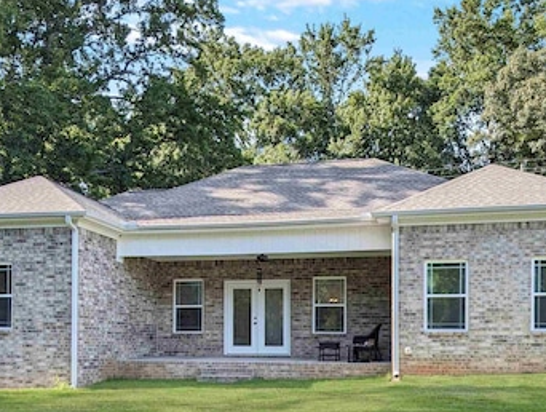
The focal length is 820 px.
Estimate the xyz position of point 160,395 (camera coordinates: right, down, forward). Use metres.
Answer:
(-1.85, 3.11, 13.25)

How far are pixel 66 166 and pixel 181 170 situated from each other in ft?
13.9

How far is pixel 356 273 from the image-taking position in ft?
59.5

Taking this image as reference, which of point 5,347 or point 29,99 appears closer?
point 5,347

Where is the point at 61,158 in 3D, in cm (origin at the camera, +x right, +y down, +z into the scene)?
(-681, -151, 2630)

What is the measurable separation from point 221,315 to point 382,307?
143 inches

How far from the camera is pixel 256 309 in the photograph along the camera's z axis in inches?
726

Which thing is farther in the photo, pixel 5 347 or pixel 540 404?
pixel 5 347

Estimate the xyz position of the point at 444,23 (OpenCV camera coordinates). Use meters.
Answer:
(8.13, -8.64, 40.18)

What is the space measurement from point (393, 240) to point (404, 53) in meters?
26.0

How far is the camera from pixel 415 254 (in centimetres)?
1520

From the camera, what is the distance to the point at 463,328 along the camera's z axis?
1496 cm

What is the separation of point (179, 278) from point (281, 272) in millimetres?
2404

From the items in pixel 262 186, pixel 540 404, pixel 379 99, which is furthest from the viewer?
pixel 379 99

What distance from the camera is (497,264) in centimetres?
1491

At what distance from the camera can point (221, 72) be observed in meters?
39.1

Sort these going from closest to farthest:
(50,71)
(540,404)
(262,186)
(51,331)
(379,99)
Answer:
1. (540,404)
2. (51,331)
3. (262,186)
4. (50,71)
5. (379,99)

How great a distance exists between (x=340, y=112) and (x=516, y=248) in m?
23.3

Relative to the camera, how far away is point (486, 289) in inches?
585

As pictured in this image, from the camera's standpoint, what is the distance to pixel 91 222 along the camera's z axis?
15.3 metres

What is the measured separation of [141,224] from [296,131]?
20.9 meters

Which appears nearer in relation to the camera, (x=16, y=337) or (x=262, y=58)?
(x=16, y=337)

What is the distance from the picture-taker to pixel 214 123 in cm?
2899
